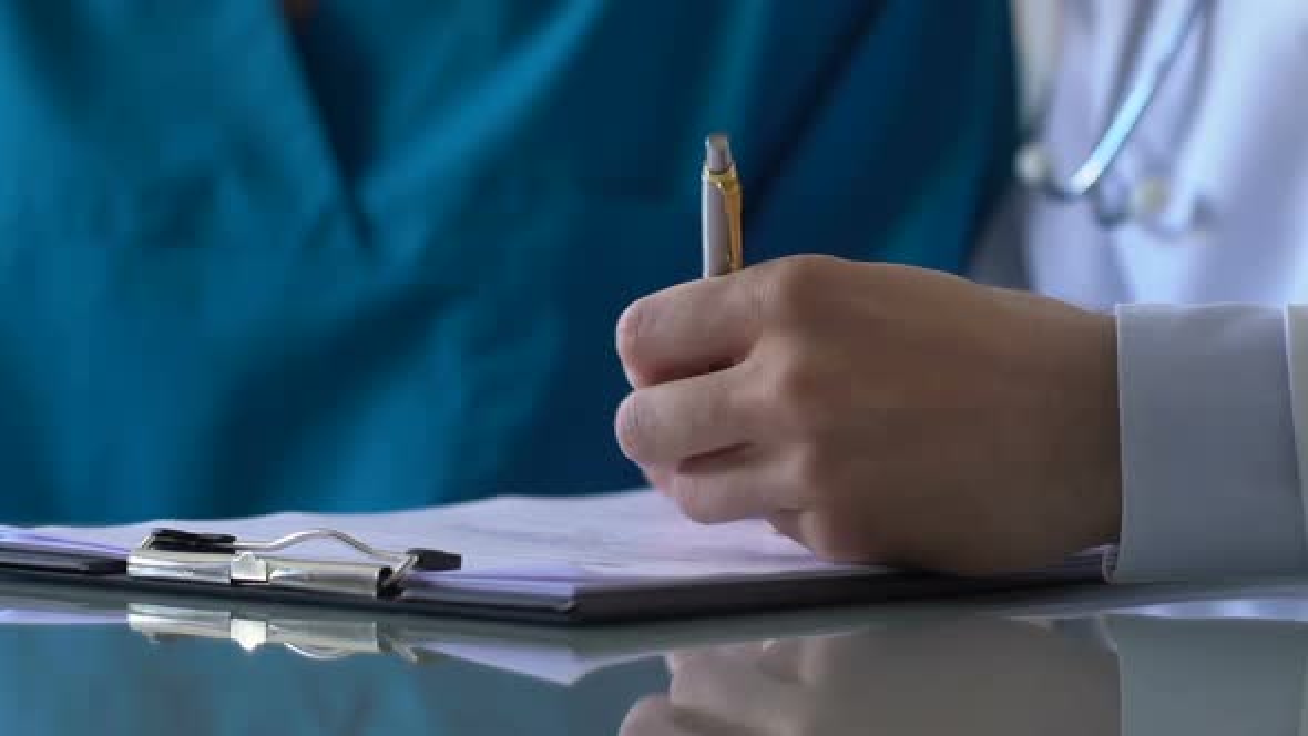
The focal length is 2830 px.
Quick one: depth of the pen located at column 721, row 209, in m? 0.772
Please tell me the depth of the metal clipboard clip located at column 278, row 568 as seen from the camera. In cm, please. 70.4
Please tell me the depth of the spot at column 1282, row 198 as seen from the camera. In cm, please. 102.4
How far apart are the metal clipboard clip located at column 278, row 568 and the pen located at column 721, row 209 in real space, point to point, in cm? 16.1
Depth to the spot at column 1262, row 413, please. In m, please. 0.771
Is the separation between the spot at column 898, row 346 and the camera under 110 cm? Yes
